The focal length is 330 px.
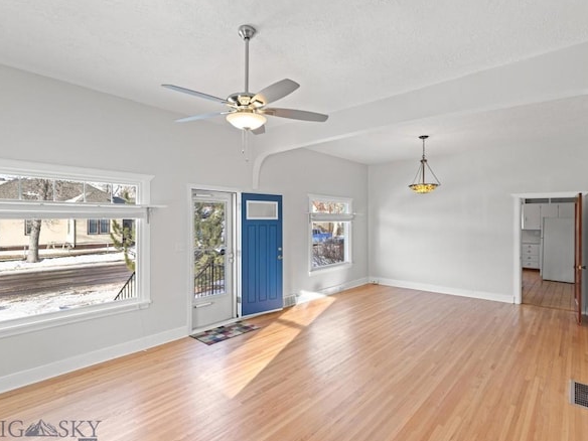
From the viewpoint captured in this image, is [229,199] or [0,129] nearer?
[0,129]

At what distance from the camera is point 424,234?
717 centimetres

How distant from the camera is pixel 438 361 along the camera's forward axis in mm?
3634

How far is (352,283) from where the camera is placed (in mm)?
7524

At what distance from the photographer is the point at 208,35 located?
2501 mm

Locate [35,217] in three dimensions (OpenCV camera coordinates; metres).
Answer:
(-2.47, -0.03, 3.21)

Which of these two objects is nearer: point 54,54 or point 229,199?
point 54,54

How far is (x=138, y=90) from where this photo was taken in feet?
11.8

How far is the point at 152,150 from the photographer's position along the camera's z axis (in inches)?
161

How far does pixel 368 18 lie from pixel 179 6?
1277 mm

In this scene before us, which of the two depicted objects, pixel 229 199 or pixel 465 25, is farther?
pixel 229 199

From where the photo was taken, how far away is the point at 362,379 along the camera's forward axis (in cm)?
327

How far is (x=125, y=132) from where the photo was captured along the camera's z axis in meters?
3.84

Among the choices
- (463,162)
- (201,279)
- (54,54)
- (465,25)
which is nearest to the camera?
(465,25)

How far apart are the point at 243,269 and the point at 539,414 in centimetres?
384

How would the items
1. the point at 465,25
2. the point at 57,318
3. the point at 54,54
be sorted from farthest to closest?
the point at 57,318, the point at 54,54, the point at 465,25

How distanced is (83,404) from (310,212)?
4433 millimetres

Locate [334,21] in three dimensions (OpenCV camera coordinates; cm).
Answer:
(29, -141, 231)

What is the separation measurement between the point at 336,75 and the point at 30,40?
256 cm

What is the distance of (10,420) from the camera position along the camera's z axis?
106 inches

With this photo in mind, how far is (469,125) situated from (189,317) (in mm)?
4759

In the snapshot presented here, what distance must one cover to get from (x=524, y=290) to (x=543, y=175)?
2.82 meters

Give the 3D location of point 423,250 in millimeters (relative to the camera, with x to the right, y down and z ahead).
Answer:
(2842, 649, 7175)
